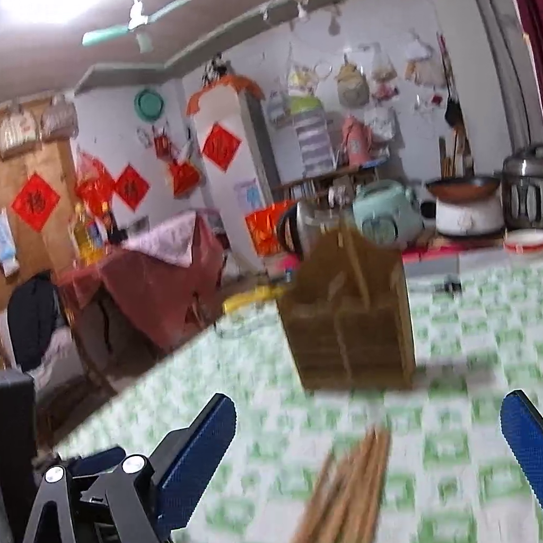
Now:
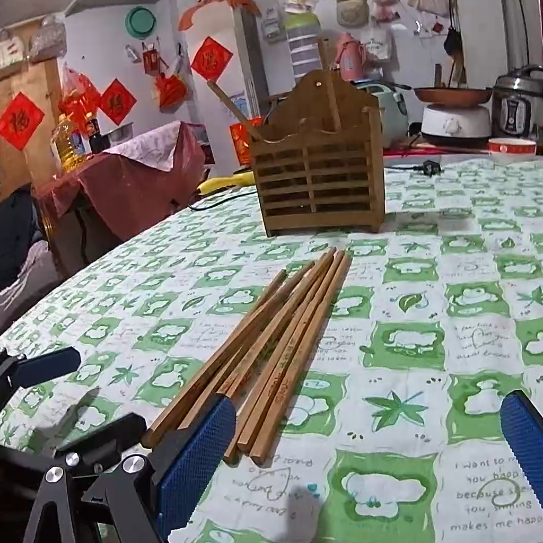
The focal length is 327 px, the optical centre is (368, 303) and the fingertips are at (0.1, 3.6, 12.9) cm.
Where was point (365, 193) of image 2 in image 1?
[396, 355]
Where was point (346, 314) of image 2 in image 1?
[395, 505]
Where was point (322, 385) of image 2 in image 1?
out of view
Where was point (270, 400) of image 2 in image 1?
out of view
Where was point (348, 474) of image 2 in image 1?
out of view
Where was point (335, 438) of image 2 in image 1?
out of view
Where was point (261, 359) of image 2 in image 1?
out of view
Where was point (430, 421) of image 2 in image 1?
out of view
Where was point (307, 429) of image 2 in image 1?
out of view
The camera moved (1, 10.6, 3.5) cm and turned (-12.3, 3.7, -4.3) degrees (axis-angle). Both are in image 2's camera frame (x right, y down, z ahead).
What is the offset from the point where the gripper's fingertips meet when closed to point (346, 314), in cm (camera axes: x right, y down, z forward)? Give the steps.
Same point in image 1: (395, 505)
Lens distortion: too large to triangulate
Estimated depth ≈ 22.3 cm
Right of the camera = (x - centre x) × depth / focal length = (346 - 368) × 22.3 / 327 = -1.5 cm
Down from the camera = (y - centre y) × depth / focal length = (314 - 303) × 22.3 / 327 = 0.8 cm
From the fingertips = (right, down, depth) - fingertips = (-1.5, 0.8, 22.3) - (0.1, 3.6, 12.9) = (-1.6, -2.8, 9.4) cm
Between the fingers? no
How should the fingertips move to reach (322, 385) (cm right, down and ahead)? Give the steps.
Same point in image 1: out of view, so can't triangulate
Estimated depth ≈ 16.9 cm
Right of the camera ≈ -2.5 cm
Down from the camera ≈ 4.4 cm
From the fingertips = (right, down, depth) - fingertips = (-2.5, 4.4, 16.9) - (0.1, 3.6, 12.9) = (-2.6, 0.8, 4.0) cm
Between the fingers? no
